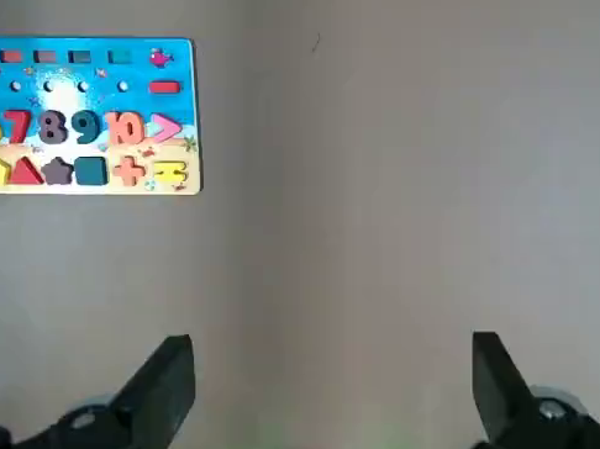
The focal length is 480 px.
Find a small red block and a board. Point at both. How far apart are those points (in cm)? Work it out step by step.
Small red block: at (159, 86), depth: about 53.5 cm
Board: at (85, 116), depth: about 54.0 cm
Difference across the image: about 9.3 cm
Depth difference = 54.0 - 53.5 = 0.5 cm
Straight-line distance = sqrt(difference across the image^2 + depth difference^2) = sqrt(9.3^2 + 0.5^2) = 9.3 cm
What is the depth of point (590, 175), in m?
0.554
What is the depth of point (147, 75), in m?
0.532
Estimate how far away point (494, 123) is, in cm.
54.5
